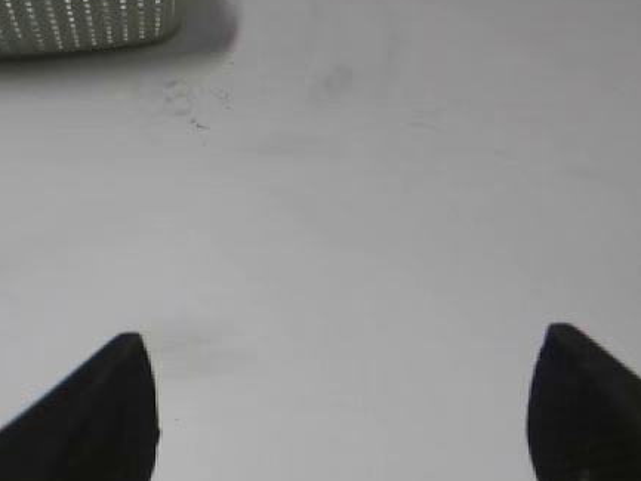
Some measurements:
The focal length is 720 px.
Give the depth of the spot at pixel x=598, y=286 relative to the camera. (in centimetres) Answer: 40 cm
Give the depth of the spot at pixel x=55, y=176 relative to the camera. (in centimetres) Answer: 42 cm
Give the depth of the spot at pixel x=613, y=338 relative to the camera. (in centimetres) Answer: 38 cm
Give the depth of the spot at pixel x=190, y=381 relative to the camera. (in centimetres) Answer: 35 cm
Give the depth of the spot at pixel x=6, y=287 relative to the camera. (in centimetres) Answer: 37 cm
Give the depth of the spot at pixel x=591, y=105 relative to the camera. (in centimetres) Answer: 50 cm
